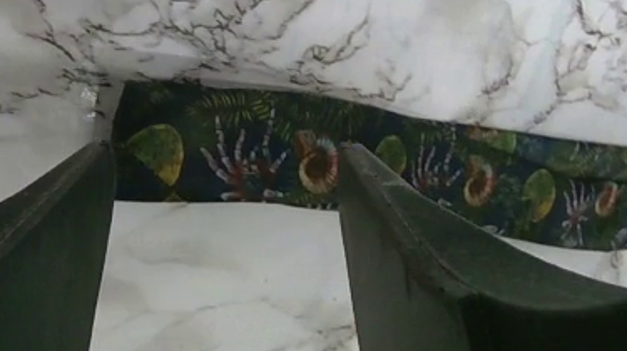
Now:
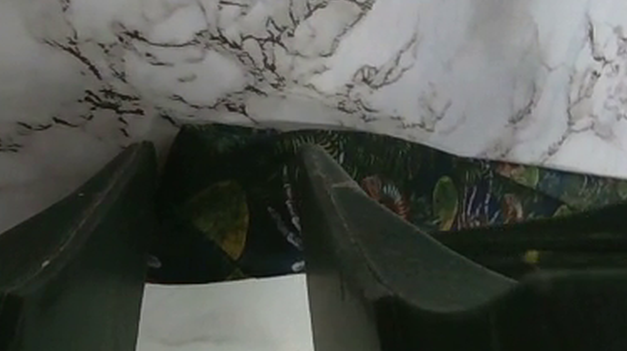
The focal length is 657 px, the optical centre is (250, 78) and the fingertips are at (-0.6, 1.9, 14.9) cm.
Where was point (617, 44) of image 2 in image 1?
[617, 18]
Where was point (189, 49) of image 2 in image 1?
[146, 36]
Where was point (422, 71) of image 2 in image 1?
[376, 48]
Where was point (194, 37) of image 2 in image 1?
[150, 27]
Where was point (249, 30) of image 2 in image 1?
[199, 20]
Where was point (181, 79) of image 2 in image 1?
[141, 59]
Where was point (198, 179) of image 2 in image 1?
[137, 122]
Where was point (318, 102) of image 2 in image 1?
[270, 76]
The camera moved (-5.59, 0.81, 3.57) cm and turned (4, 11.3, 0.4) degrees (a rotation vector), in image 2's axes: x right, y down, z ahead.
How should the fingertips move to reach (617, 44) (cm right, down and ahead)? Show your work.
Same point in image 1: (617, 18)
Lens distortion: small
With the camera's turn undone = (617, 18) rotated by (-4, -11.3, -0.4) degrees = (461, 65)
Parallax in x = 461 - 617 = -156 px
Pixels from centre = 461 - 250 = 211 px
Depth = (focal length × move right - pixels from centre × move ahead) / parallax = (657 × (-5.59) - 211 × 3.57) / (-156) = (-3672.63 - 753.27) / (-156) = -4425.9 / (-156) = 28.4 cm
Right of the camera ≈ 16.1 cm
Down from the camera ≈ -1.5 cm
Offset = (right, down, depth) - fingertips = (16.1, -1.5, 28.4) - (-0.6, 1.9, 14.9) = (16.7, -3.4, 13.5) cm
Would closing now pinch that exact spot? no
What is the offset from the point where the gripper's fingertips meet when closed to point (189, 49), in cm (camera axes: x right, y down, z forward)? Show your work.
Same point in image 1: (146, 36)
Lens distortion: small
With the camera's turn undone = (146, 36) rotated by (-4, -11.3, -0.4) degrees = (7, 82)
Parallax in x = 7 - 189 = -182 px
Pixels from centre = 7 - 250 = -243 px
Depth = (focal length × move right - pixels from centre × move ahead) / parallax = (657 × (-5.59) - (-243) × 3.57) / (-182) = (-3672.63 - (-867.51)) / (-182) = -2805.12 / (-182) = 15.4 cm
Right of the camera = (x - centre x) × depth / focal length = (189 - 250) × 15.4 / 657 = -1.4 cm
Down from the camera = (y - centre y) × depth / focal length = (49 - 78) × 15.4 / 657 = -0.7 cm
Offset = (right, down, depth) - fingertips = (-1.4, -0.7, 15.4) - (-0.6, 1.9, 14.9) = (-0.8, -2.6, 0.5) cm
Would closing now pinch that exact spot? no
